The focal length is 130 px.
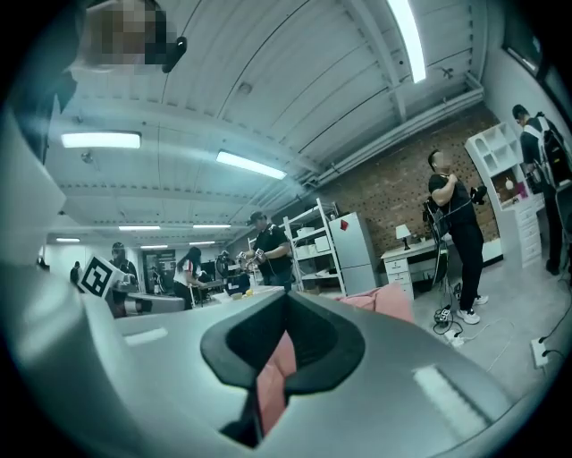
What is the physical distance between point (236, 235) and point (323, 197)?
3753 millimetres

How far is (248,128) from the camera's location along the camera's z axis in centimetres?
161.4

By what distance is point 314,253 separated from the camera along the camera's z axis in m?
2.576

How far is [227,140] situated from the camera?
1690mm

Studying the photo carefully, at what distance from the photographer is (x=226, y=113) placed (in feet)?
4.248

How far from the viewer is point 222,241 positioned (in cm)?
519.2

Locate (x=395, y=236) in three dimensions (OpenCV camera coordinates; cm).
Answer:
(185.3, 20.3, 201.3)

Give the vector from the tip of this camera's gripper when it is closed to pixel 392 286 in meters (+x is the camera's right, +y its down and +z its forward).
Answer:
(0.440, 0.206, 0.351)

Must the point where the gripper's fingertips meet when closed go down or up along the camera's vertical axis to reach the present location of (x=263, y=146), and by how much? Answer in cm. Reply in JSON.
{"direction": "up", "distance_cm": 121.1}

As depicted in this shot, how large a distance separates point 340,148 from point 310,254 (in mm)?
2194

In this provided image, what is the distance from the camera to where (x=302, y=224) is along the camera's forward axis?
337.0cm

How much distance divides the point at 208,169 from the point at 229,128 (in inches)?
40.66

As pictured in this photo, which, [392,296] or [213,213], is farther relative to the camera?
[213,213]

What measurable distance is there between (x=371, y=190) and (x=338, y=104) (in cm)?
160.5

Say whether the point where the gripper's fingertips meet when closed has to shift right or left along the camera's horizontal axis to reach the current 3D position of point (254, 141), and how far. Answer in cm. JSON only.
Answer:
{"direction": "left", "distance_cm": 49.2}

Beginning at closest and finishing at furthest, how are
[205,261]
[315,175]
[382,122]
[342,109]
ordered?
[342,109] < [382,122] < [315,175] < [205,261]

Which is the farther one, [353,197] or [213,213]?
[213,213]

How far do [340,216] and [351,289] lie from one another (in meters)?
1.253

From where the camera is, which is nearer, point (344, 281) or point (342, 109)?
point (342, 109)

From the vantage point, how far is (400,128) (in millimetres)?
1493

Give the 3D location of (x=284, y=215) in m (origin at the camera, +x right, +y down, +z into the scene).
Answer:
(-0.152, -0.290, 3.897)

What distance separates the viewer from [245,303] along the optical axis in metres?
0.077

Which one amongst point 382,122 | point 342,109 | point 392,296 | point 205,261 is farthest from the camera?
point 205,261

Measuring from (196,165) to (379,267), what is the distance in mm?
3682

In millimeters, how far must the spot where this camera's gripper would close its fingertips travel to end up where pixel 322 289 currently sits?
3001

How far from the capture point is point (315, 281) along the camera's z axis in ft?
9.490

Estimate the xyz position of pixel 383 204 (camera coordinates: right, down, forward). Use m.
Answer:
(1.707, -0.376, 2.150)
